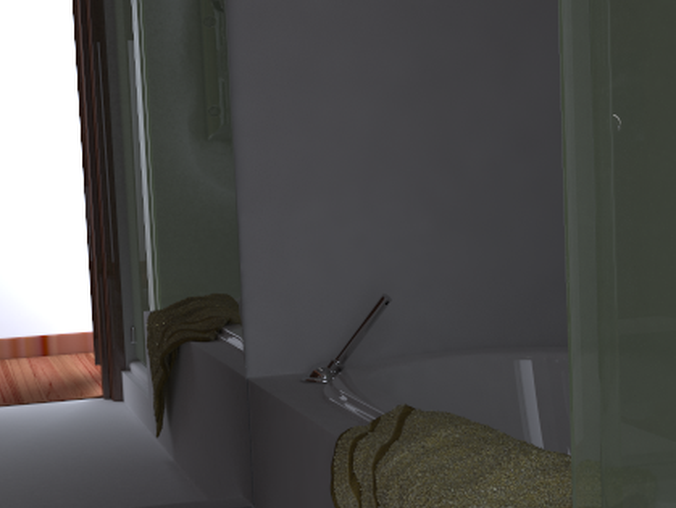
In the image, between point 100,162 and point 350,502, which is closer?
point 350,502

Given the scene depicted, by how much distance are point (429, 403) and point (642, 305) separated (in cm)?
181

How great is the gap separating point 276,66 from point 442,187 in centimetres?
52

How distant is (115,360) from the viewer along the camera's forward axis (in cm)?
340

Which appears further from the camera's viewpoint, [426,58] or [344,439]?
[426,58]

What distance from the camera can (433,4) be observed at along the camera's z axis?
3.59m

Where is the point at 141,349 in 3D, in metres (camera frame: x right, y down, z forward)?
(-0.47, 0.23, 3.41)

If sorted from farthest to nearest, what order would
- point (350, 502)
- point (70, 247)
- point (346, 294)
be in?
point (346, 294), point (70, 247), point (350, 502)

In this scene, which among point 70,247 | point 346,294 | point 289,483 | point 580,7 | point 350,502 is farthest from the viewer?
point 346,294

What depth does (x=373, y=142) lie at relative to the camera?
357cm

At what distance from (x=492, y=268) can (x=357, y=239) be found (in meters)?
0.37

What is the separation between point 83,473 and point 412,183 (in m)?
1.08

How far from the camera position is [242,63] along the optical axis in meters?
3.47

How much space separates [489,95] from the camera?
3.65m

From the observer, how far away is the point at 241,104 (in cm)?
347

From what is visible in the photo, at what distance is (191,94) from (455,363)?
914 millimetres

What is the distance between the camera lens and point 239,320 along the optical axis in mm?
3478

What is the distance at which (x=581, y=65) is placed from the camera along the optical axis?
1.76 metres

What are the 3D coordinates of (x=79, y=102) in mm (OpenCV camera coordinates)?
(-605, -355, 3341)

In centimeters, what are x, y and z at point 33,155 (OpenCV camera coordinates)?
(-71, -23, 332)

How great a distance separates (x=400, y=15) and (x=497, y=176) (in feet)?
1.56

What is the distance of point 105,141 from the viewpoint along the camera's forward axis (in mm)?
3363

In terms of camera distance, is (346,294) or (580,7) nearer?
(580,7)
